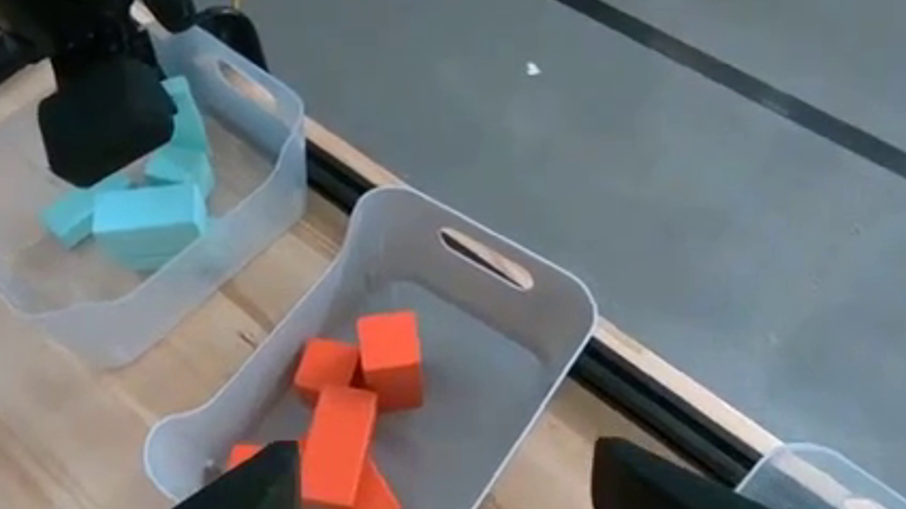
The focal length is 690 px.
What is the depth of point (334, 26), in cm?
189.1
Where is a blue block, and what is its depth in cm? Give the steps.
Location: (65, 217)
Edge pixels: (51, 234), (127, 175)
Apparent span = sqrt((127 - 51)^2 + (234 - 175)^2) = 96 px
True span: about 6.4 cm
Depth = focal length * true span / apparent span = 690 * 6.4 / 96 = 46.0 cm
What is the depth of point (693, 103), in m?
1.706
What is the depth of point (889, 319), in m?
1.400
